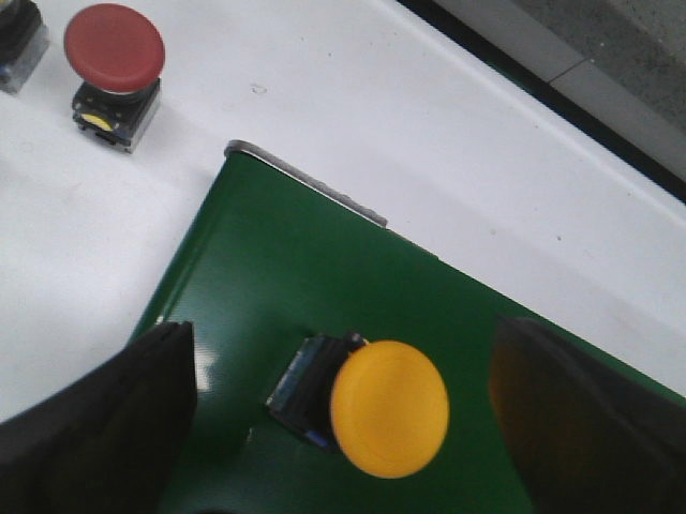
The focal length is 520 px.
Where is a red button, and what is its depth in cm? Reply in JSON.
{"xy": [113, 43], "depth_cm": 21.4}
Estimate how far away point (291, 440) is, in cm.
21.5
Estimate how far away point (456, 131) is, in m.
0.363
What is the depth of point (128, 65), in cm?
21.4
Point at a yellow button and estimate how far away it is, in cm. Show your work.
Pixel: (389, 395)
Opposite edges: (331, 409), (448, 409)
Size in the image = 448 - 331 = 117 px
Actual size ~ 3.1 cm
Depth = focal length * actual size / size in the image = 520 * 3.1 / 117 = 13.8 cm
